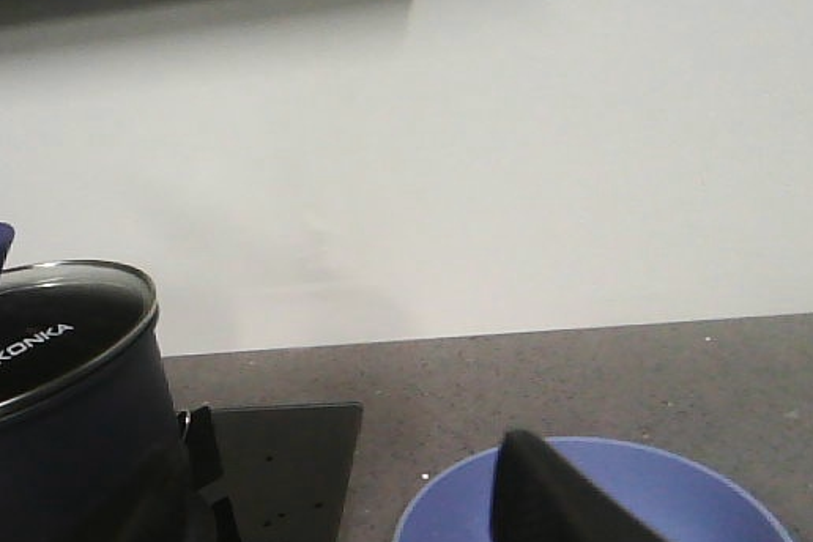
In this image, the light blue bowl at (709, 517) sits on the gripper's right.
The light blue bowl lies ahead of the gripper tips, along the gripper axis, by 16.8 cm.
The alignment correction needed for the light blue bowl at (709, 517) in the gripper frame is 15.3 cm right and 13.5 cm down.
